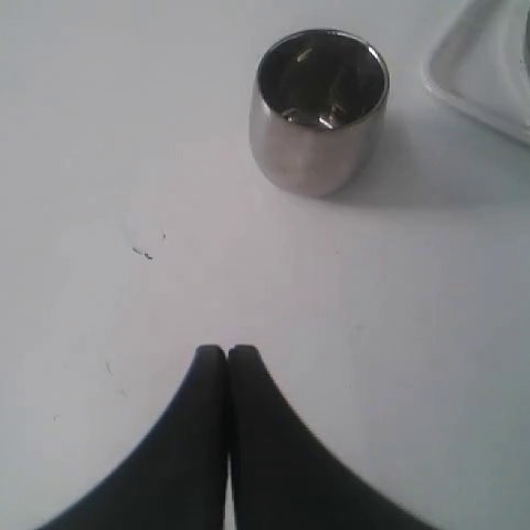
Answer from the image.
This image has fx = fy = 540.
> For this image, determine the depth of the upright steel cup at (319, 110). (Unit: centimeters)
Approximately 32.9 cm.
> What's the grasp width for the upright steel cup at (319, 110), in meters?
Approximately 0.067 m.
